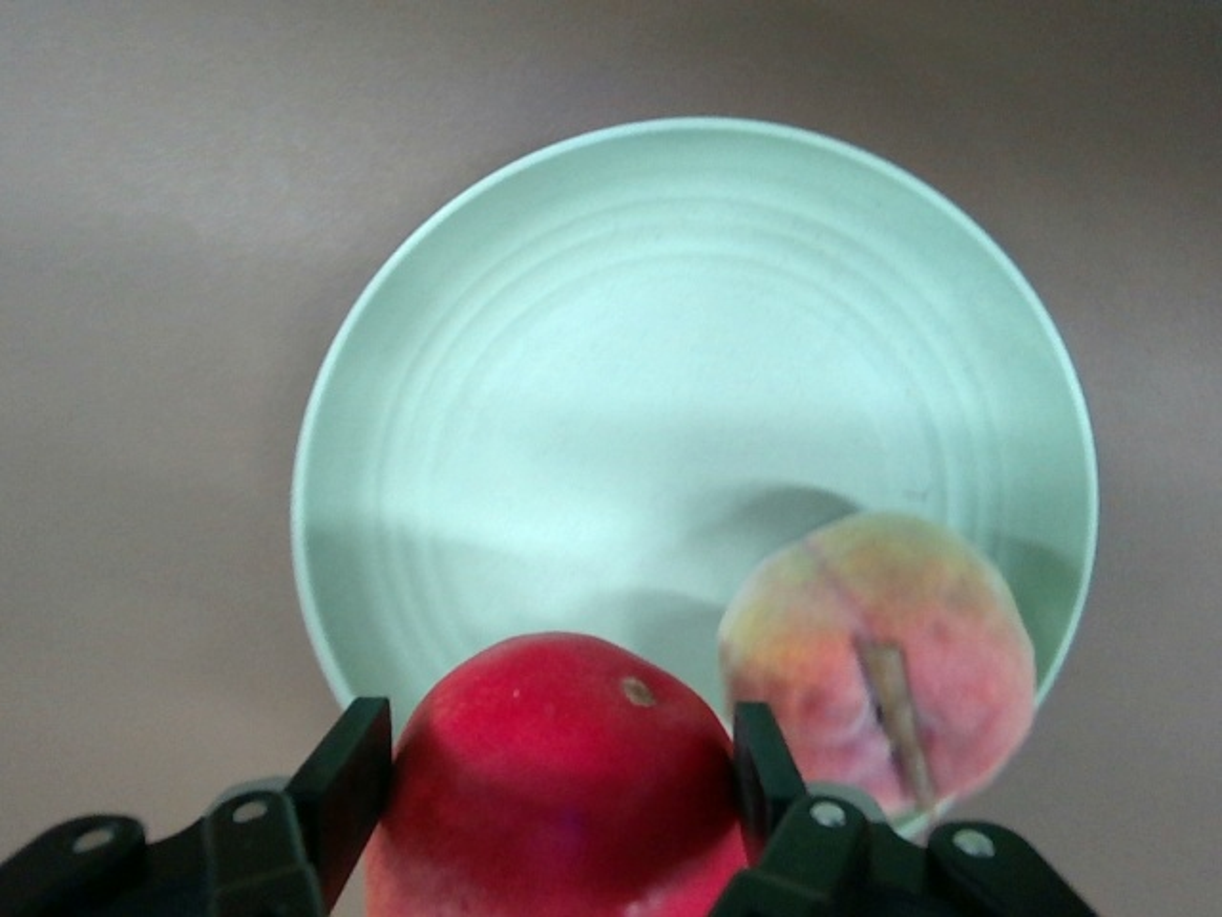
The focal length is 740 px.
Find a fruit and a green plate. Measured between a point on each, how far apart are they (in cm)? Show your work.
Fruit: at (562, 784), depth ≈ 13.6 cm
Green plate: at (680, 342), depth ≈ 21.7 cm
Offset in the image plane ≈ 9.9 cm
Depth offset = 21.7 - 13.6 = 8.1 cm
Straight-line distance = √(offset in the image plane² + depth offset²) = √(9.9² + 8.1²) = 12.8 cm
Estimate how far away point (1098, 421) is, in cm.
22.5
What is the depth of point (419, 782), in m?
0.14
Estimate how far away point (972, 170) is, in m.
0.21
